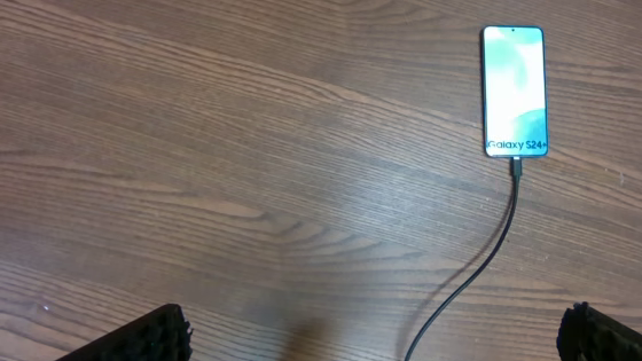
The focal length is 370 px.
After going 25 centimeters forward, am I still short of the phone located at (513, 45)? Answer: yep
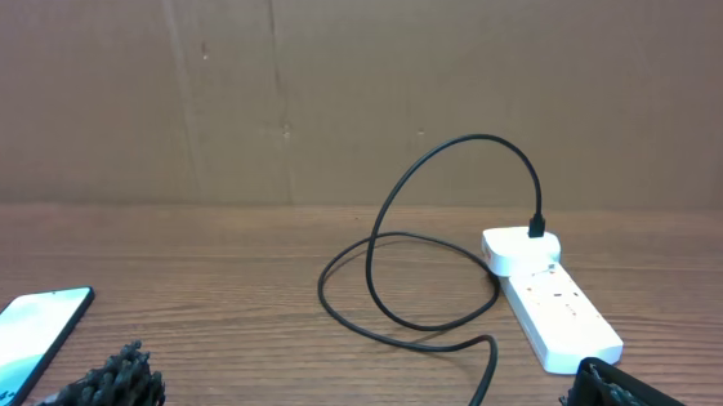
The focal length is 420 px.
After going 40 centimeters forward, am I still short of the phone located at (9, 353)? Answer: nope
